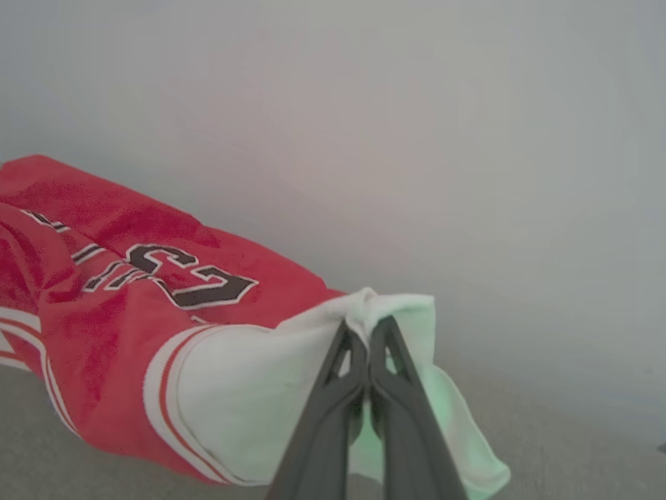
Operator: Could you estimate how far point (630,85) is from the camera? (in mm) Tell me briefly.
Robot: The photo places point (630,85) at a depth of 237 mm.
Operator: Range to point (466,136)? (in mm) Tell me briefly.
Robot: The distance from the camera to point (466,136) is 295 mm.
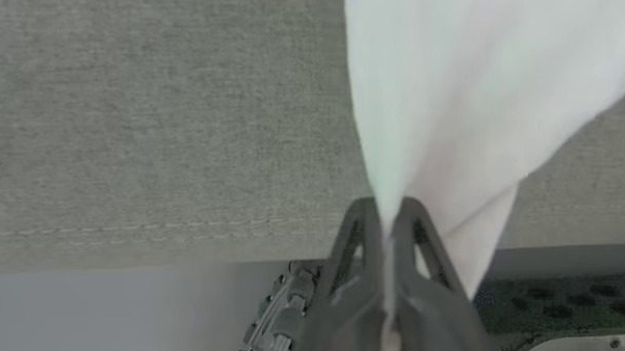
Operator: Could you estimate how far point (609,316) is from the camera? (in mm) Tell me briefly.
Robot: The photo places point (609,316) at a depth of 394 mm.
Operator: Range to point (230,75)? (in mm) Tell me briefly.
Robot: The distance from the camera to point (230,75) is 145 mm.
